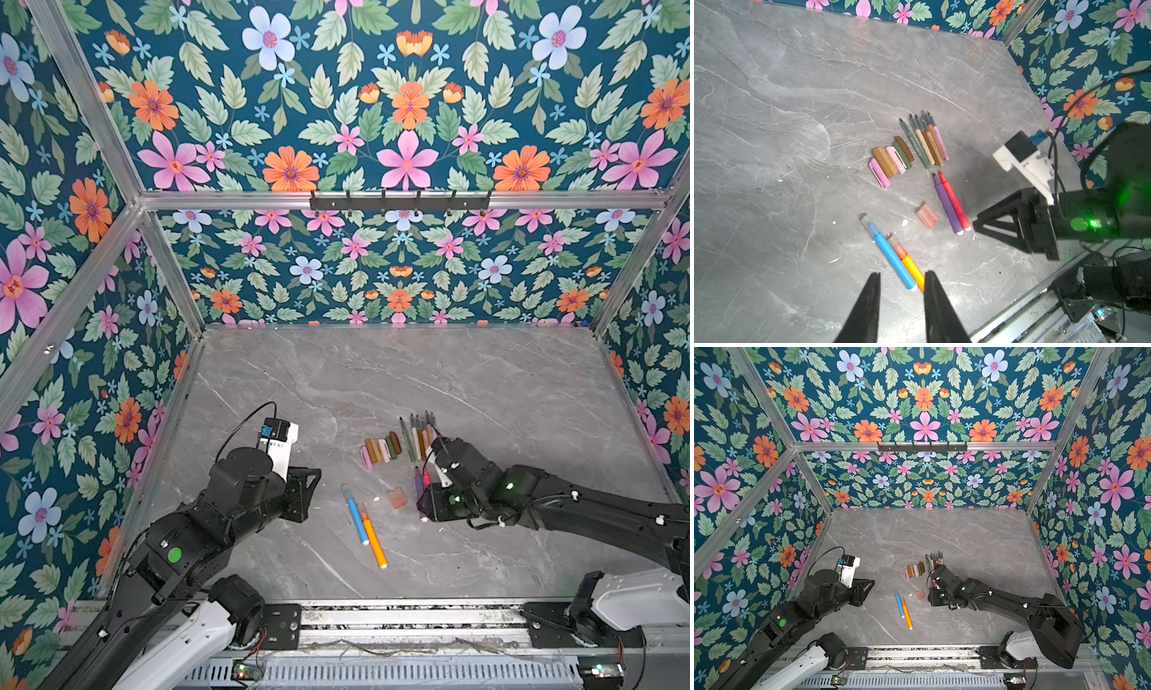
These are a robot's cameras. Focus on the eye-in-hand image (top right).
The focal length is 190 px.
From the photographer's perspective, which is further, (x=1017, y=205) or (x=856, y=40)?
(x=856, y=40)

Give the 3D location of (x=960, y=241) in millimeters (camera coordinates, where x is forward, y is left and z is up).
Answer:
(378, -71, -127)

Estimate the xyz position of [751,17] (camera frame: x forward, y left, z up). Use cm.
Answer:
(37.3, 36.1, 30.6)

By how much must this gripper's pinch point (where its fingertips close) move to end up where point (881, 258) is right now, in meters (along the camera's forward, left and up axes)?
(0.211, 0.058, -0.080)

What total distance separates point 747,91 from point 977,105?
53.4cm

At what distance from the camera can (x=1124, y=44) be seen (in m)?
0.595

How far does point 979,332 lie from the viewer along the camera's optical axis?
0.327 m

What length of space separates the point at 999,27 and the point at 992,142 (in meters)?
0.523

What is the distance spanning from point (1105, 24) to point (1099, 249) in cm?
59.5

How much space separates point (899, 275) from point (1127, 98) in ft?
2.529

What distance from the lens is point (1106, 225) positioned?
23.0 cm

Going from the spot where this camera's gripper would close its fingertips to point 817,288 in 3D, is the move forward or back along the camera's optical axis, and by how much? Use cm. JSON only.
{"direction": "forward", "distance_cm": 16.0}

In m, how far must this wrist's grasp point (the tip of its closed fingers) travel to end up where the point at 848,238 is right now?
0.233

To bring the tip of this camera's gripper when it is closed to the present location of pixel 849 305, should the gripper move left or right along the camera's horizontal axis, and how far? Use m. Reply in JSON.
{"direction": "left", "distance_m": 0.095}

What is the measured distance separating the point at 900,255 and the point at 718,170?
0.984ft

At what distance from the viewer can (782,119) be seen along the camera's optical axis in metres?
0.319

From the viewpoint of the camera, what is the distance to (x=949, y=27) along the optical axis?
0.688 metres

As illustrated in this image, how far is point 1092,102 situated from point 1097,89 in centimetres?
3.6

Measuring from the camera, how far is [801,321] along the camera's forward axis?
0.233m

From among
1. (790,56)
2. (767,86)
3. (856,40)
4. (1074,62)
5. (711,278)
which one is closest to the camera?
(711,278)

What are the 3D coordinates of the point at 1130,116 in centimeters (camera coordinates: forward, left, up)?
(61.0, -58.7, 14.6)

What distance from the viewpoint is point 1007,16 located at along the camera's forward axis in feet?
2.476

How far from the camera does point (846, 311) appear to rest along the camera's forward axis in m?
0.258

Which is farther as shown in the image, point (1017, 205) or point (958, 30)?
point (958, 30)

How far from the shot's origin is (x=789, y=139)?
0.311m

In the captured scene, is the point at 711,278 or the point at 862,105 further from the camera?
the point at 862,105

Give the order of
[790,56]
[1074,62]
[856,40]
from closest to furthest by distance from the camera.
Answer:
[790,56], [856,40], [1074,62]
